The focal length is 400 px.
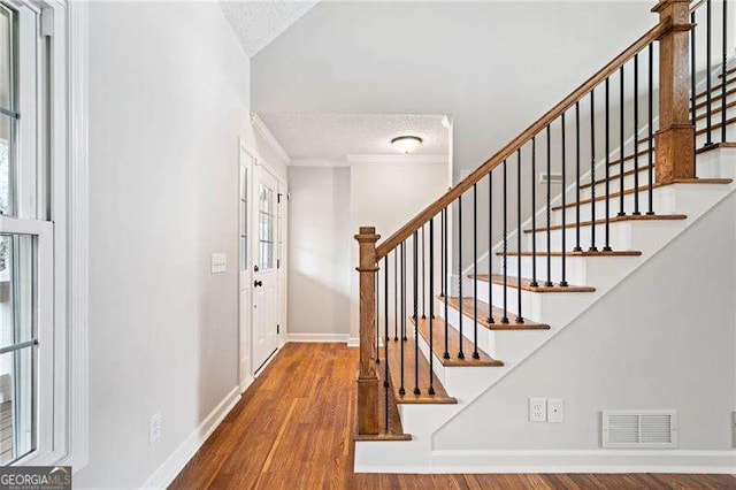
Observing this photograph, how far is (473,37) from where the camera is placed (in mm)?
3385

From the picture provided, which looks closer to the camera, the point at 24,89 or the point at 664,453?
the point at 24,89

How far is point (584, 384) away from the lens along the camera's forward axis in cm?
212

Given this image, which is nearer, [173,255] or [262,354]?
[173,255]

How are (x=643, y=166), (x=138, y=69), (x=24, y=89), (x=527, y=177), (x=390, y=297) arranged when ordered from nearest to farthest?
(x=24, y=89) → (x=138, y=69) → (x=643, y=166) → (x=527, y=177) → (x=390, y=297)

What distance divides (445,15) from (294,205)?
2794 millimetres

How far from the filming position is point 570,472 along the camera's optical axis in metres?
2.10

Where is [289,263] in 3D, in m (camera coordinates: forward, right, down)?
(5.20, -1.02, 0.25)

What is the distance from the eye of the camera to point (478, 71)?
339 cm

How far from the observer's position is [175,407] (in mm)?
2127

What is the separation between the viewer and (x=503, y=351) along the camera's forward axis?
6.93 ft

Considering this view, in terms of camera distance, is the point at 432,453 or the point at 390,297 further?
the point at 390,297

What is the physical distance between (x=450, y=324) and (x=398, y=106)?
72.3 inches

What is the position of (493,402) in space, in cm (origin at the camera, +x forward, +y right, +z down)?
(213, 67, 83)

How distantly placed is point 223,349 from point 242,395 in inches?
23.4

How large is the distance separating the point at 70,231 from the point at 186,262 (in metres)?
0.90

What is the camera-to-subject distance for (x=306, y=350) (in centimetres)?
472

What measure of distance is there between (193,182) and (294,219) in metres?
2.83

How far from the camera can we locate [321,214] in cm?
519

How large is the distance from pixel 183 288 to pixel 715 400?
289 cm

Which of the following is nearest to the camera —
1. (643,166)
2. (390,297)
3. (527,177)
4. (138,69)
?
(138,69)

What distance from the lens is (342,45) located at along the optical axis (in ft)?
11.1

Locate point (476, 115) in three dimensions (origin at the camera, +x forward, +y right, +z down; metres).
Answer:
(3.41, 0.92, -1.09)
